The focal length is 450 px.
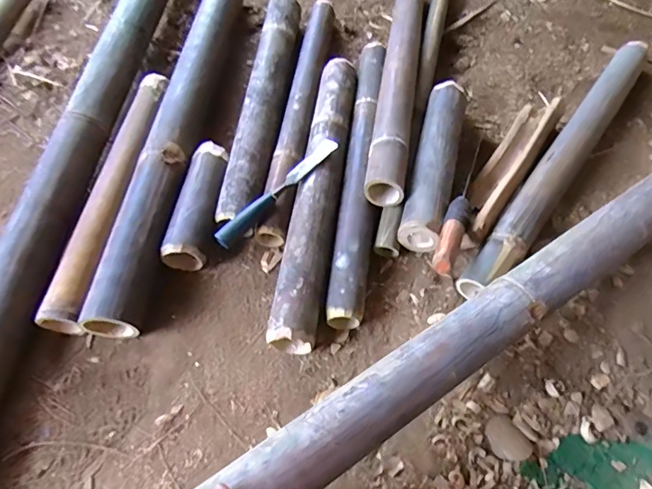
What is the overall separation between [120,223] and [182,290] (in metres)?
0.13

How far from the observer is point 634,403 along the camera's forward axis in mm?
523

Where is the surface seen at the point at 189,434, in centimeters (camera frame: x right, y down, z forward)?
(-16.5, 23.6, 57.1)

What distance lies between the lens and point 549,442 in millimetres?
512

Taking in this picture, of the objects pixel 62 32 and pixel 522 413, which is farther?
pixel 62 32

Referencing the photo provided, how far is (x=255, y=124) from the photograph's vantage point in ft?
2.51

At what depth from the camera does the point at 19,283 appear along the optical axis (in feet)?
2.09

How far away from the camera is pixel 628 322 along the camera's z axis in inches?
22.72

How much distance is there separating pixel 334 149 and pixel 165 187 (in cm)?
26.1

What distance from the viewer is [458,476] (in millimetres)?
508

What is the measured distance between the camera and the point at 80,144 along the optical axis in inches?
29.39

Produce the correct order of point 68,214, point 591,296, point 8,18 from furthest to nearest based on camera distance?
point 8,18 → point 68,214 → point 591,296

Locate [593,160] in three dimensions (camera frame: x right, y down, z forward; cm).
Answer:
(45.2, -14.1, 72.4)

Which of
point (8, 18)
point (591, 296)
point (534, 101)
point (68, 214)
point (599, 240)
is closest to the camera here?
point (599, 240)

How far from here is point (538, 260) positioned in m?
0.54

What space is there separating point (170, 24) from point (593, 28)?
2.882 ft

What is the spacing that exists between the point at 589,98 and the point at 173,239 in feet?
2.33

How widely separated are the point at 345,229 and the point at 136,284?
0.29 metres

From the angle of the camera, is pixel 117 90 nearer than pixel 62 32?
Yes

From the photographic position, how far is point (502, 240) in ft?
1.96

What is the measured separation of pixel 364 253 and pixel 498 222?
0.648 feet

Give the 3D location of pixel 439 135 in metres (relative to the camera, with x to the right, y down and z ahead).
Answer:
(0.182, -0.172, 0.707)

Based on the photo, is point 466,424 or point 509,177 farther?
point 509,177
